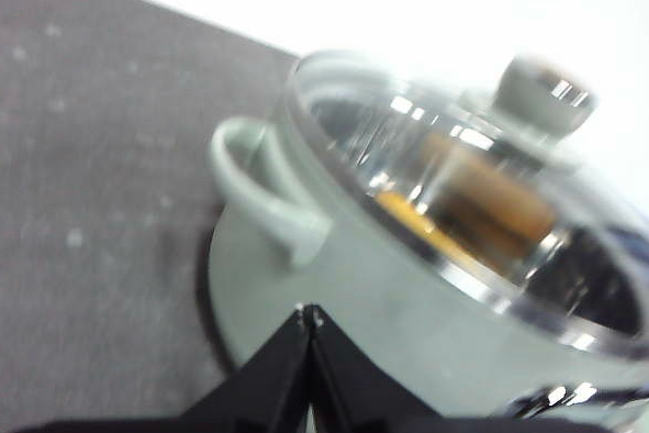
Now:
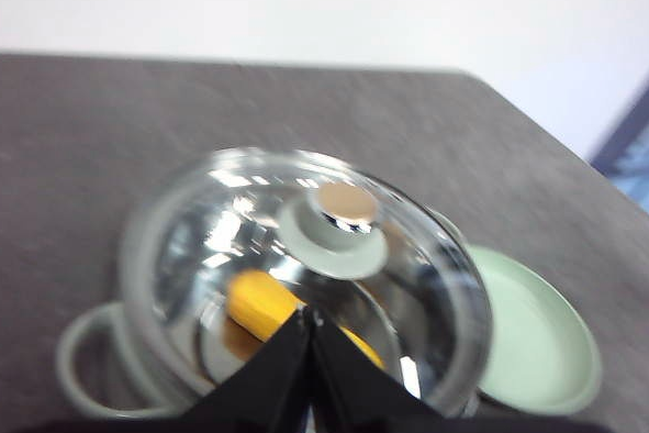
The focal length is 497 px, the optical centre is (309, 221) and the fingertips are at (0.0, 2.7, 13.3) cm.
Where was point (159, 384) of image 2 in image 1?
[317, 198]
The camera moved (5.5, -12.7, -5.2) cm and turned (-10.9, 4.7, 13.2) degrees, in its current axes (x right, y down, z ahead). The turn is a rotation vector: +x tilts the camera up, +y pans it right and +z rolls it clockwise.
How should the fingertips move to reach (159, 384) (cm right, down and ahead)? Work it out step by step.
Match in image 1: (317, 198)
Lens distortion: small
With the camera's turn undone = (317, 198) rotated by (10.9, -4.7, -13.2) degrees = (259, 105)
Shift in y = 105 − 384 = -279 px
Pixels from centre = 105 − 221 = -116 px
Depth = (focal length × move down − pixels from centre × move ahead) ÷ shift = (497 × (-12.7) − (-116) × (-5.2)) ÷ (-279) = (-6311.9 − 603.2) ÷ (-279) = -6915.1 ÷ (-279) = 24.8 cm
Right of the camera = (x − centre x) × depth ÷ focal length = (159 − 309) × 24.8 ÷ 497 = -7.5 cm
Down from the camera = (y − centre y) × depth ÷ focal length = (384 − 221) × 24.8 ÷ 497 = 8.1 cm
Offset = (right, down, depth) − fingertips = (-7.5, 8.1, 24.8) − (0.0, 2.7, 13.3) = (-7.5, 5.4, 11.5) cm
Between the fingers? no
